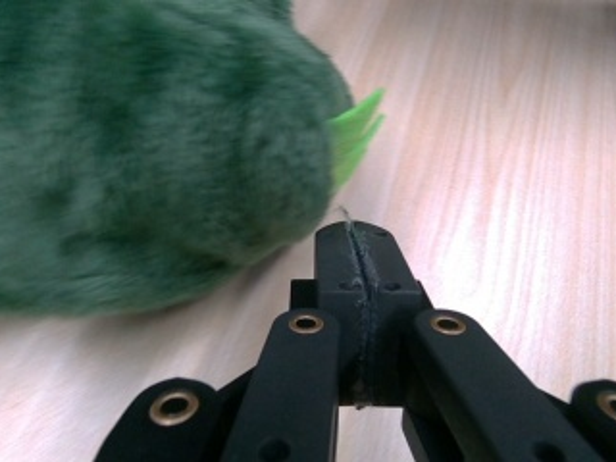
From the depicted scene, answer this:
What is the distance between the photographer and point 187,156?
96 millimetres

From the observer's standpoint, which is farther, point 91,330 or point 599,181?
point 599,181

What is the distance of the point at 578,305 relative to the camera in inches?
5.88

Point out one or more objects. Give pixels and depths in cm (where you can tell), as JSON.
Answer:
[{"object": "light green fringe", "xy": [357, 129]}, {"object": "toy", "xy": [99, 154], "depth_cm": 10.0}]

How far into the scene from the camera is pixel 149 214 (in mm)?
103

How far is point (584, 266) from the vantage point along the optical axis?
0.514 feet

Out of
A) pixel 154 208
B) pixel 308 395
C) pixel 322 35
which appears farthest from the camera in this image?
pixel 322 35

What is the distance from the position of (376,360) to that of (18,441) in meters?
0.103

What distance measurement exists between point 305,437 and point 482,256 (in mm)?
124

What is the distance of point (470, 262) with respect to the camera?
0.499 ft

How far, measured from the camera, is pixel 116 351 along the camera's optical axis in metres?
0.126

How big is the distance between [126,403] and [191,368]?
20mm

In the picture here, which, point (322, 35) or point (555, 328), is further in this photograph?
point (322, 35)

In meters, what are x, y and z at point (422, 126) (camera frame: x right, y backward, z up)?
(0.049, -0.178, 0.045)

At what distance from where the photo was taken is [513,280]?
0.151 metres

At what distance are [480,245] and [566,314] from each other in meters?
0.038

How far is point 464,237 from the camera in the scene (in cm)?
15.6

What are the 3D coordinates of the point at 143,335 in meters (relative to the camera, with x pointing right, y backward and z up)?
(-0.051, -0.129, -0.032)
